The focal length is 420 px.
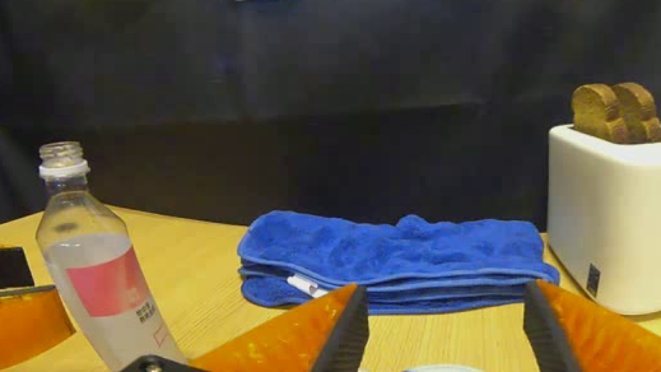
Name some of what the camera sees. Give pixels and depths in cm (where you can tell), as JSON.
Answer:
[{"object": "folded blue towel", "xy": [396, 260], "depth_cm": 38.7}, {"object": "bottle", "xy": [98, 264]}, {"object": "white toaster", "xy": [645, 219], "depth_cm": 22.4}]

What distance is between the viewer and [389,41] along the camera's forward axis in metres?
0.45

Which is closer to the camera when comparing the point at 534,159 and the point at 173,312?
the point at 173,312

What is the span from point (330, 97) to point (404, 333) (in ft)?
1.05

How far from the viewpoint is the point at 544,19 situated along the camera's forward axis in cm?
39.6

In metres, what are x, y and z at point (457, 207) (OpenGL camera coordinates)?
(0.159, -0.033, -0.500)

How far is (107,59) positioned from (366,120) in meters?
0.45

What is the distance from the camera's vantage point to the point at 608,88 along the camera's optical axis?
29.1 cm

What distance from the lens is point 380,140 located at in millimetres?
496

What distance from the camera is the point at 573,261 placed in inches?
13.33

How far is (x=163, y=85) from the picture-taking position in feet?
1.84

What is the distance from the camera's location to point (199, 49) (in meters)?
0.53

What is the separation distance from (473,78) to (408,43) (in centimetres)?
9.2

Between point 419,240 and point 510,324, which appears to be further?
point 419,240

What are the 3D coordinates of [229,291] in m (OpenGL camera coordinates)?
(-0.111, -0.127, -0.414)

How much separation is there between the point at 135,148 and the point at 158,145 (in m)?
0.05

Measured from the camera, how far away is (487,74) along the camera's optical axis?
436mm

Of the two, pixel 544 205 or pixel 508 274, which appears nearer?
pixel 508 274
